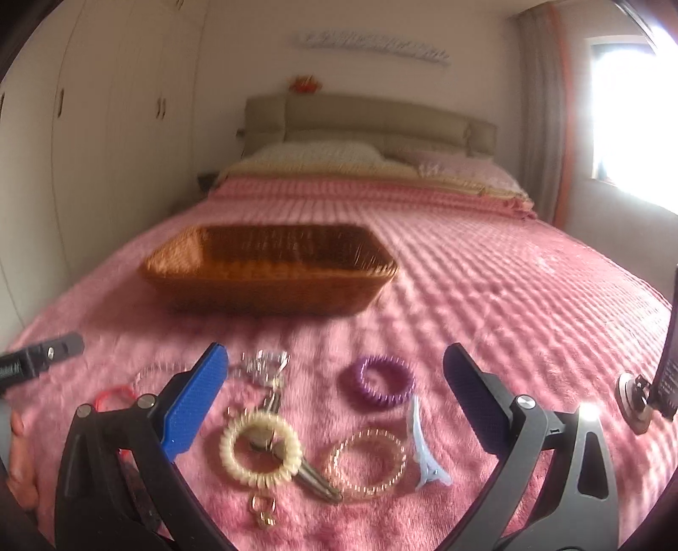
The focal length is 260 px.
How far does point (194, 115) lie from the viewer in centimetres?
155.3

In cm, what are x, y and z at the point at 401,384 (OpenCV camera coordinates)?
(5.2, 9.0, 20.0)

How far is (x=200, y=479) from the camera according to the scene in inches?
4.33

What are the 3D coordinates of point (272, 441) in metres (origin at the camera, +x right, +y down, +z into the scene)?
(-0.043, 0.109, 0.143)

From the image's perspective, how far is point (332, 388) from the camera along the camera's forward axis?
7.74 inches

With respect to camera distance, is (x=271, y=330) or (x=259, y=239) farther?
(x=259, y=239)

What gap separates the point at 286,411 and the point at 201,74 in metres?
2.342

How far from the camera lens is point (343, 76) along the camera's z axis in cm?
152.0

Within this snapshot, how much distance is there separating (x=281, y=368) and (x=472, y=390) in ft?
0.546

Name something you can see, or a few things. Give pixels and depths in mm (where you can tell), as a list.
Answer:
- clear coil bracelet (368, 464)
- small gold charm (264, 511)
- cream coil tie (261, 452)
- metal clip (318, 479): 124 mm
- purple coil tie (382, 382)
- wicker basket (271, 293): 246 mm

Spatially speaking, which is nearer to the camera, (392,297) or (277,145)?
(392,297)

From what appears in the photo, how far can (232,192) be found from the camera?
964mm

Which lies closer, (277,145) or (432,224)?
(432,224)

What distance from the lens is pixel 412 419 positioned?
0.168m

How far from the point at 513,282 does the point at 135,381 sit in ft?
1.783

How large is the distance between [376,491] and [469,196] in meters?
1.342

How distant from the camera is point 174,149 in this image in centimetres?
144.0

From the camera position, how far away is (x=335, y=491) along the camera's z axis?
0.118m
